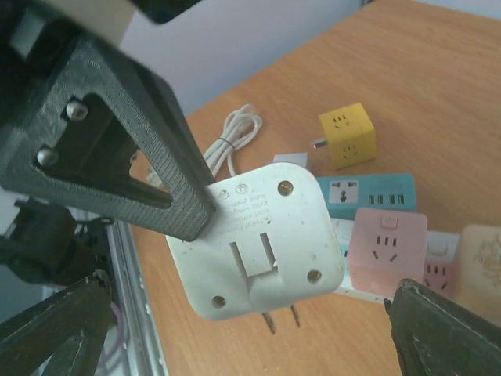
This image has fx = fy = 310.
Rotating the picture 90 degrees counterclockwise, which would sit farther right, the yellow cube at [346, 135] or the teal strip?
the teal strip
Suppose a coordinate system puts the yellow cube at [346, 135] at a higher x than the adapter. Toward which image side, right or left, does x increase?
right
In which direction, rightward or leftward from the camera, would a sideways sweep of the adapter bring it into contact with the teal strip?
rightward
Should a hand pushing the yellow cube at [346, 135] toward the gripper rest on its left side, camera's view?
no
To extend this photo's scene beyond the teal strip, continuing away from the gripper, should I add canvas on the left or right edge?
right
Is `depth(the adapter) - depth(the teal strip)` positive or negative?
negative
